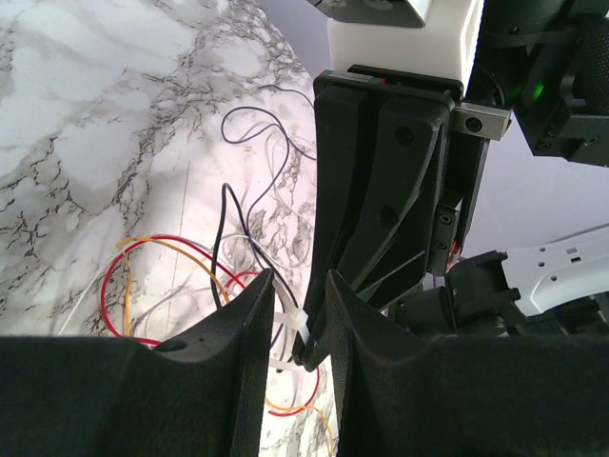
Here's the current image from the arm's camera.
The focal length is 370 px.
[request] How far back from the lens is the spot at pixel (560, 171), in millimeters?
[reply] 646 mm.
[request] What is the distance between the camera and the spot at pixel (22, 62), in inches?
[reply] 9.2 in.
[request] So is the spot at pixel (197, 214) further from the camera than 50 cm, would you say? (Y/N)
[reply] N.
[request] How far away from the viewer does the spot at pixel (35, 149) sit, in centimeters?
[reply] 22.0 cm.
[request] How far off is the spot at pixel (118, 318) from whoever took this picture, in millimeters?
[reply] 221 mm.
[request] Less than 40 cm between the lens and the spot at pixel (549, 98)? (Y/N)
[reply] Y.
